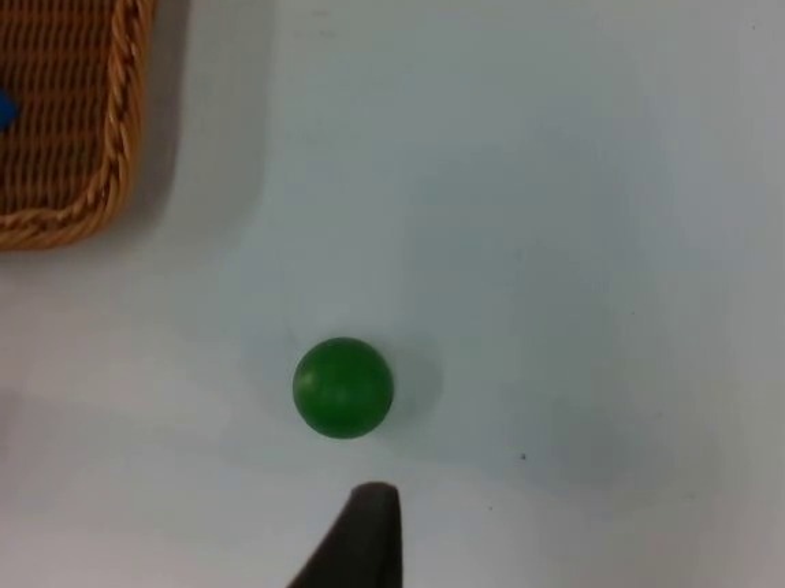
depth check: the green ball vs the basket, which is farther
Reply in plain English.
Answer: That would be the basket.
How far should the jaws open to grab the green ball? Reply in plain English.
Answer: Close to 4.2 cm.
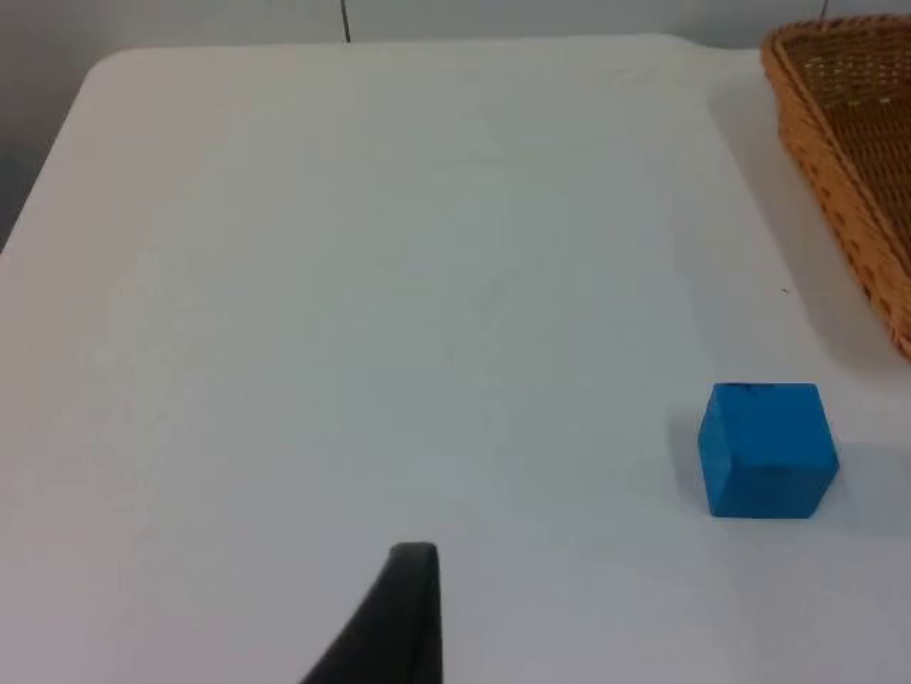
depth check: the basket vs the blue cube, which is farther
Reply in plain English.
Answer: That would be the basket.
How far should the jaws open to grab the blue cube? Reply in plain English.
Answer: Close to 7.0 cm.
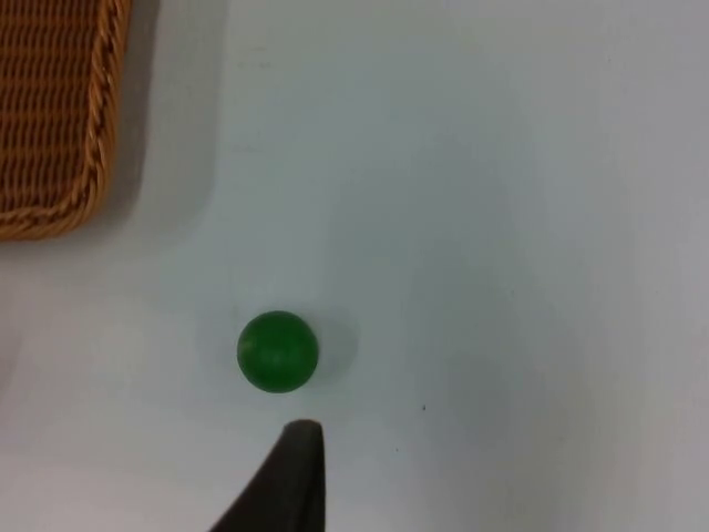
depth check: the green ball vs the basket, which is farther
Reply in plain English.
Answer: That would be the basket.
